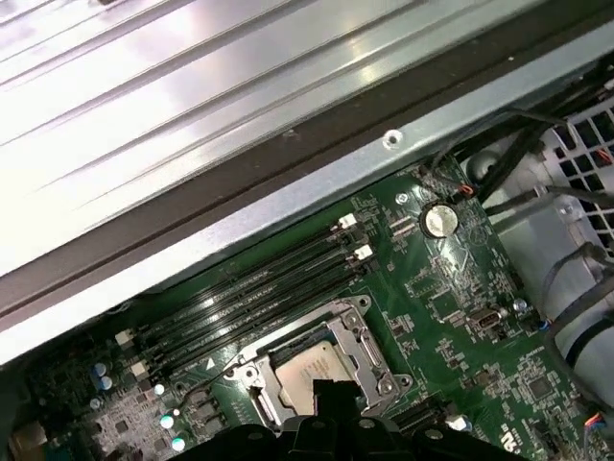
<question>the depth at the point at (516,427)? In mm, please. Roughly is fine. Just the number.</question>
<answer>236</answer>
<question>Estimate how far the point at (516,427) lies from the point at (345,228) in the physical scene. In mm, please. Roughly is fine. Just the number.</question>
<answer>166</answer>
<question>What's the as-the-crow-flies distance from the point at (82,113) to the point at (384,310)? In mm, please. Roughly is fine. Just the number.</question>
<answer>247</answer>
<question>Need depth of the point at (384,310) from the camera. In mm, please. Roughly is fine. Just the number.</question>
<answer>239</answer>
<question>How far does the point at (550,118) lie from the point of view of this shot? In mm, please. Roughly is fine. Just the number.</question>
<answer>231</answer>
